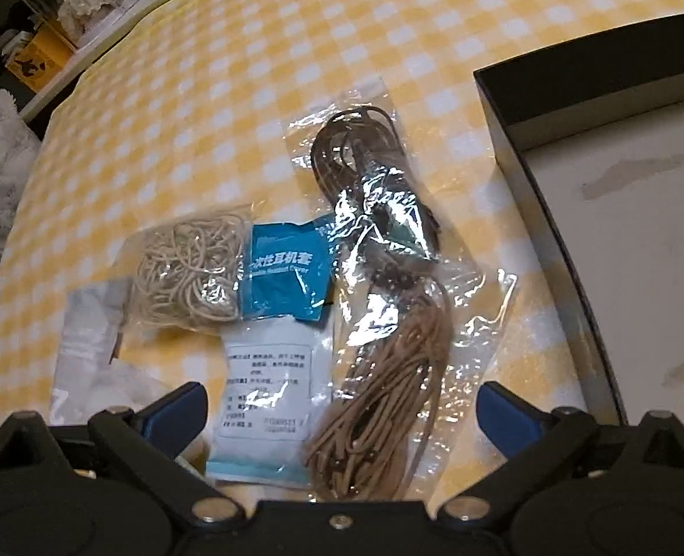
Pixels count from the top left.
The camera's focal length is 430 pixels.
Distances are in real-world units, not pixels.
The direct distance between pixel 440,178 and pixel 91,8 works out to 66.2 centimeters.
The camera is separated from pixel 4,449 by 6.2 centimeters.
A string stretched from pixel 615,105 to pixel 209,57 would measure 35.7 centimeters.
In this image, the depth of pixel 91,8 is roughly 50.9 centimeters.
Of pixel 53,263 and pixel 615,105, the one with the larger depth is pixel 53,263.
